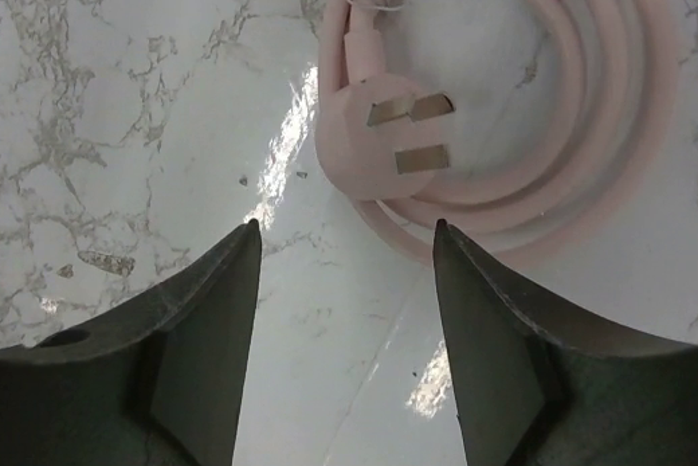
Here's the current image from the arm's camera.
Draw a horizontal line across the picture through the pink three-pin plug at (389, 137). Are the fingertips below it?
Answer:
Yes.
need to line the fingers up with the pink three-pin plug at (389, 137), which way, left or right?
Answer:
Right!
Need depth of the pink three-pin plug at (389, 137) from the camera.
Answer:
The depth is 15.1 cm.
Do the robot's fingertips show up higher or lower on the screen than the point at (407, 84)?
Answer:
The robot's fingertips are lower in the photo.
